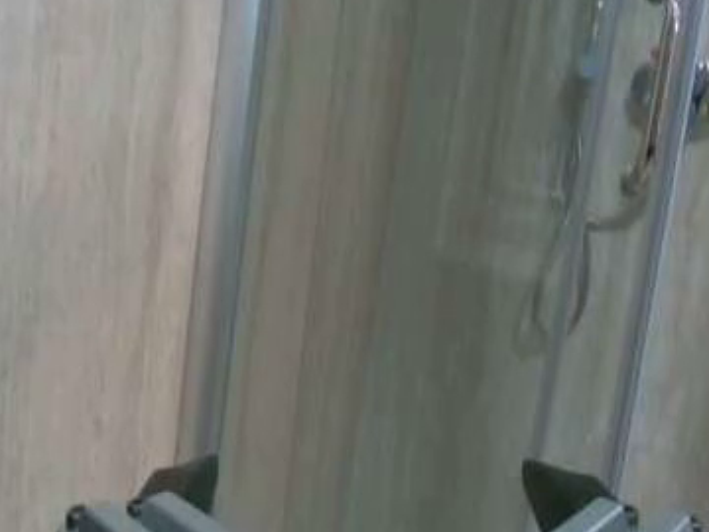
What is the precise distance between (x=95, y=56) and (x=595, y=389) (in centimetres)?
51.9

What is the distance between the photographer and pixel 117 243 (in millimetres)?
584

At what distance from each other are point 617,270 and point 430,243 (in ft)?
0.619

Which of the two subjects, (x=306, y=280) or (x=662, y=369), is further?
(x=662, y=369)

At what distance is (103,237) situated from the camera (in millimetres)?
566

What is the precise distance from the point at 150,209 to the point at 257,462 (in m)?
0.264

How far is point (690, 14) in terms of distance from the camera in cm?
60.3

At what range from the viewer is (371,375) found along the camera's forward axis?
0.726 m

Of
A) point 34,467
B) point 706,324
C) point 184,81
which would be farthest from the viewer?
point 706,324

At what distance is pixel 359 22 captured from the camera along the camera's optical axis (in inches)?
28.07

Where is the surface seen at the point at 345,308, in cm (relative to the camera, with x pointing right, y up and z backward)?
(-1.0, -3.6, -72.8)

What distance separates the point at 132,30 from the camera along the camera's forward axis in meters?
0.556

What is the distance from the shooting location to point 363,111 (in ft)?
2.359

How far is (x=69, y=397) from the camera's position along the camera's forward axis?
55.9 centimetres

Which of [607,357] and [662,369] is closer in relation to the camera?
[607,357]

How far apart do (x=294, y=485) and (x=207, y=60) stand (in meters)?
0.373

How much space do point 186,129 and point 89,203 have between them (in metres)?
0.139

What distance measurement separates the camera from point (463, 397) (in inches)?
27.35

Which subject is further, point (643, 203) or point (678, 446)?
point (678, 446)

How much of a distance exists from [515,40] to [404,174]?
15.4cm

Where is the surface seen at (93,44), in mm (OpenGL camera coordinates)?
(-212, 135, -517)

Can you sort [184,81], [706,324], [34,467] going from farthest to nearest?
[706,324]
[184,81]
[34,467]

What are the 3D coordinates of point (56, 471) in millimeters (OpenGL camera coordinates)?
(-263, -136, -558)
